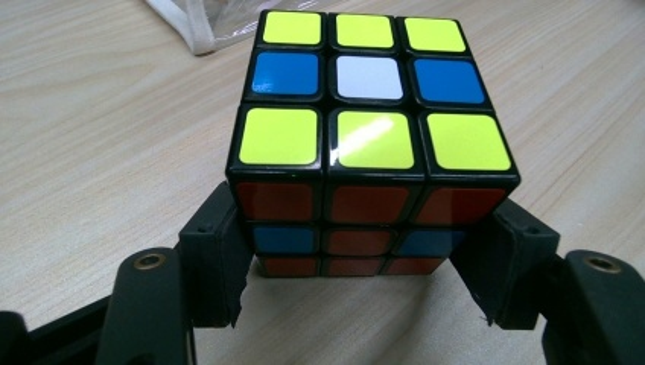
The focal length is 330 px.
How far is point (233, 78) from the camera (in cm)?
16.0
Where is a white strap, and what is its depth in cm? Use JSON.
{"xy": [189, 22], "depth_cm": 16.4}
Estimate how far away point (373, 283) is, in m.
0.109
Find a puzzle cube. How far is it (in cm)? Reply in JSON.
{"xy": [370, 165], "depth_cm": 6.1}
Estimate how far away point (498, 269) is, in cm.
7.0
